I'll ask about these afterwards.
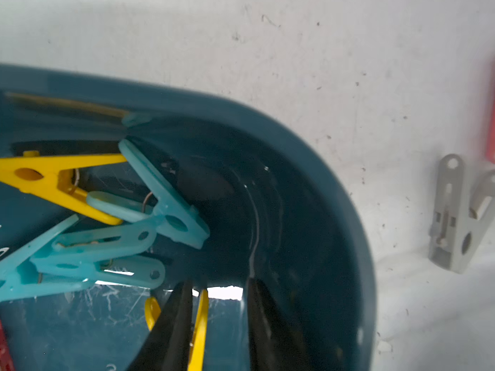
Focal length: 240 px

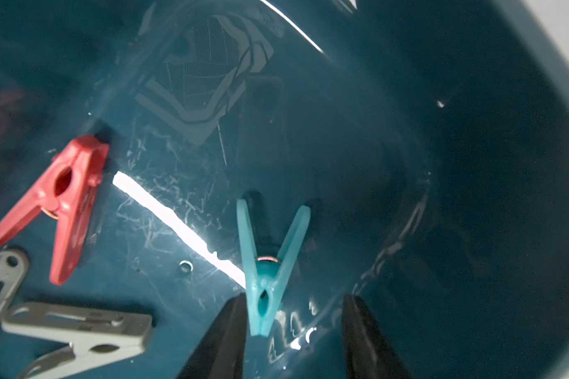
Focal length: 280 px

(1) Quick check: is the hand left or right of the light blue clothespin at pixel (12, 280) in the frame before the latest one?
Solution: right
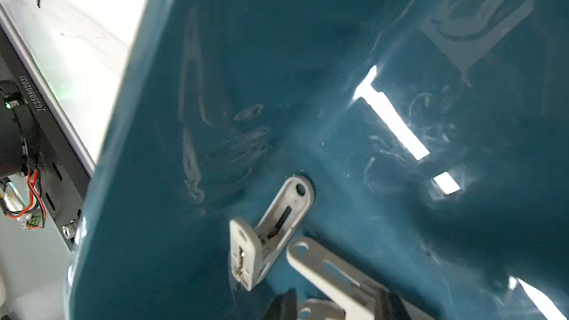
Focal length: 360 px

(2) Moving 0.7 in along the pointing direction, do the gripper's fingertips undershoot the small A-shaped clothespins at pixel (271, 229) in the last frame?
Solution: Yep
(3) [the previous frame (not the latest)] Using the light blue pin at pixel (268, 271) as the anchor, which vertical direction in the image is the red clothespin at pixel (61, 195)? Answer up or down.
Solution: up
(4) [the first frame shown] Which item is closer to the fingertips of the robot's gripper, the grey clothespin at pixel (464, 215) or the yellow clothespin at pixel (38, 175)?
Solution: yellow clothespin
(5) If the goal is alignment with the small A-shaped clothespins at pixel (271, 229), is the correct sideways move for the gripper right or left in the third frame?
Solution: left
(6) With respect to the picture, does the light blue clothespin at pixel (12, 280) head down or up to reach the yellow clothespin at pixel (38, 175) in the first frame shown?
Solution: up
